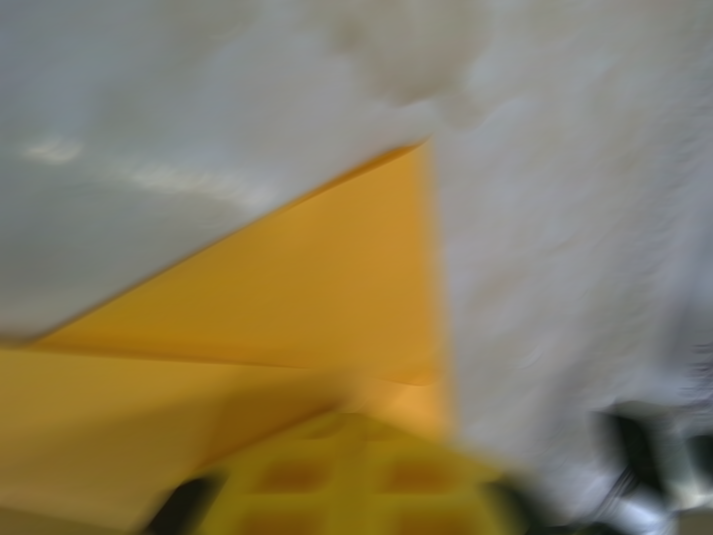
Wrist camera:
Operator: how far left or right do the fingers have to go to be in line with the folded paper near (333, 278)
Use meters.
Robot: left 0.004 meters
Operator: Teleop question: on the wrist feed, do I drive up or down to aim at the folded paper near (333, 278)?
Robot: up
